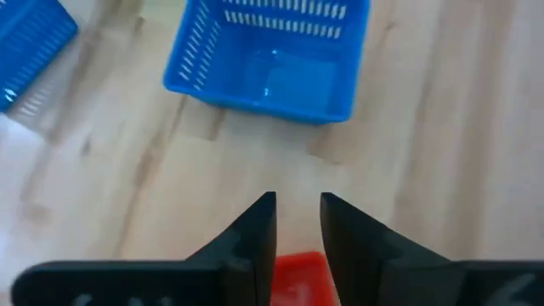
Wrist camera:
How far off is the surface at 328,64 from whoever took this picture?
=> 27cm.
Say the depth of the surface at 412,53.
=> Roughly 27cm from the viewpoint.
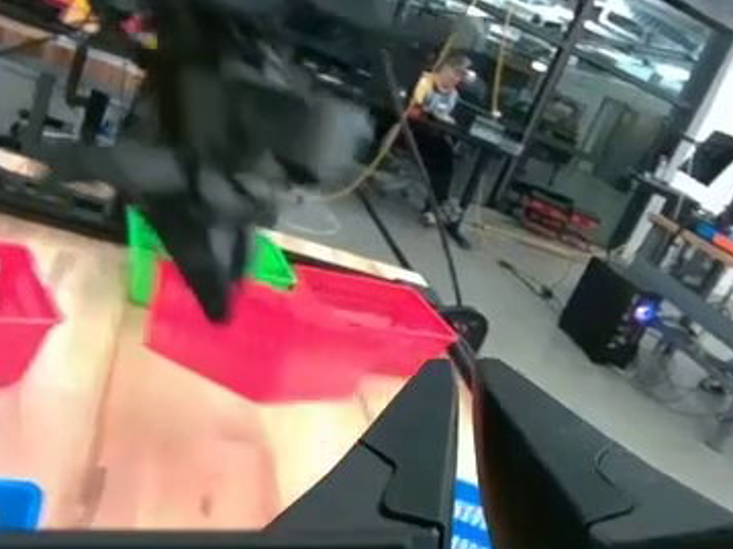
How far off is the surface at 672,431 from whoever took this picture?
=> 258cm.
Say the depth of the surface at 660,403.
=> Roughly 279cm from the viewpoint.
